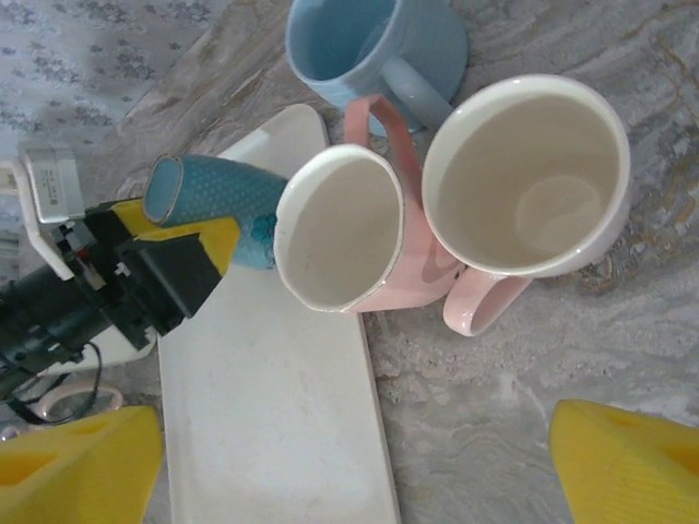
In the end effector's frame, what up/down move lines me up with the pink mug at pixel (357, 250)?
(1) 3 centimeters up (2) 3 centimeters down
2
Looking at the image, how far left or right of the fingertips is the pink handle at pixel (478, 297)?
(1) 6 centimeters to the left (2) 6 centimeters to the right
2
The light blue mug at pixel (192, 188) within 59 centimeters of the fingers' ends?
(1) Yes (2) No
1
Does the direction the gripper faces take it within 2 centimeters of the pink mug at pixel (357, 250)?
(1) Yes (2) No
2
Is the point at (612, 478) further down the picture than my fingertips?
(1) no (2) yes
2
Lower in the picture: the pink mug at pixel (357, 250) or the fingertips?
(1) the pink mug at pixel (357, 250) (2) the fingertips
2
